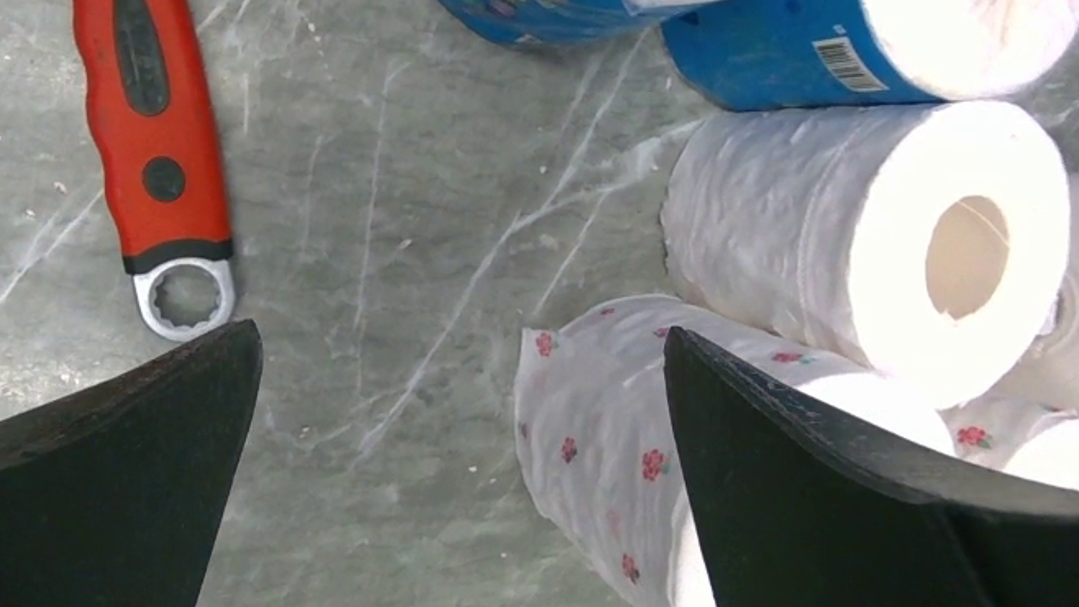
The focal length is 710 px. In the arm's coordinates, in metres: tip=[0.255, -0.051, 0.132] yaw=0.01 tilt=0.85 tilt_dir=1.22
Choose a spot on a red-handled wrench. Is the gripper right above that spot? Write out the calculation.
Red-handled wrench: at (150, 114)
Where the gripper would land: (349, 269)
Error right in the picture ≈ -0.064 m
Error up in the picture ≈ 0.053 m
Picture right, in the arm's axes = (cos(yaw), sin(yaw)) = (cos(0.01), sin(0.01)) = (1.000, 0.010)
Picture up, in the arm's axes = (-sin(yaw), cos(yaw)) = (-0.010, 1.000)
Move = error right * picture right + error up * picture up = -0.064 * (1.000, 0.010) + 0.053 * (-0.010, 1.000) = (-0.065, 0.052) m
Goal = tip + move = (0.255, -0.051) + (-0.065, 0.052) = (0.190, 0.001) m
Distance to move = sqrt((-0.065)^2 + 0.052^2) = 0.083 m
Lined up (within 0.02 m)? 0.083 >= 0.02, so no
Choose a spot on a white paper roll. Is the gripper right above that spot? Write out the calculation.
White paper roll: at (594, 445)
Where the gripper would land: (349, 269)
Error right in the picture ≈ 0.069 m
Error up in the picture ≈ -0.055 m
Picture right, in the arm's axes = (cos(yaw), sin(yaw)) = (cos(0.01), sin(0.01)) = (1.000, 0.010)
Picture up, in the arm's axes = (-sin(yaw), cos(yaw)) = (-0.010, 1.000)
Move = error right * picture right + error up * picture up = 0.069 * (1.000, 0.010) + (-0.055) * (-0.010, 1.000) = (0.070, -0.054) m
Goal = tip + move = (0.255, -0.051) + (0.070, -0.054) = (0.325, -0.105) m
Distance to move = sqrt(0.070^2 + (-0.054)^2) = 0.088 m
Lined up (within 0.02 m)? 0.088 >= 0.02, so no
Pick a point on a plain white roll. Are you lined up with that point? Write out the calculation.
Plain white roll: at (865, 220)
Where the gripper would land: (349, 269)
Error right in the picture ≈ 0.135 m
Error up in the picture ≈ 0.023 m
Picture right, in the arm's axes = (cos(yaw), sin(yaw)) = (cos(0.01), sin(0.01)) = (1.000, 0.010)
Picture up, in the arm's axes = (-sin(yaw), cos(yaw)) = (-0.010, 1.000)
Move = error right * picture right + error up * picture up = 0.135 * (1.000, 0.010) + 0.023 * (-0.010, 1.000) = (0.135, 0.024) m
Goal = tip + move = (0.255, -0.051) + (0.135, 0.024) = (0.390, -0.027) m
Distance to move = sqrt(0.135^2 + 0.024^2) = 0.137 m
Lined up (within 0.02 m)? 0.137 >= 0.02, so no
